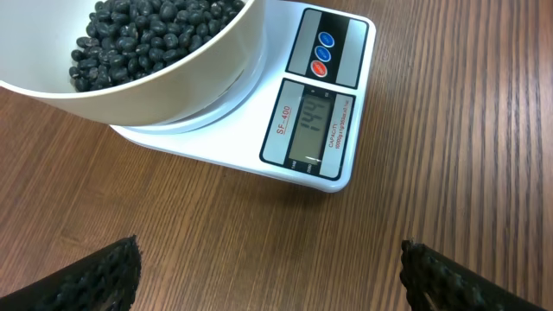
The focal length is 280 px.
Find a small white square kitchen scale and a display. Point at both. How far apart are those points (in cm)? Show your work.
Small white square kitchen scale: at (275, 130), depth ≈ 19.7 cm
Display: at (306, 148), depth ≈ 19.4 cm
Offset in the image plane ≈ 2.5 cm
Depth offset = 19.7 - 19.4 = 0.3 cm
Distance = sqrt(offset in the image plane^2 + depth offset^2) = sqrt(2.5^2 + 0.3^2) = 2.5 cm
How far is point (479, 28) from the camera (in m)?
0.237
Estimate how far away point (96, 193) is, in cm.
21.8
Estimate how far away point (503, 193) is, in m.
0.190
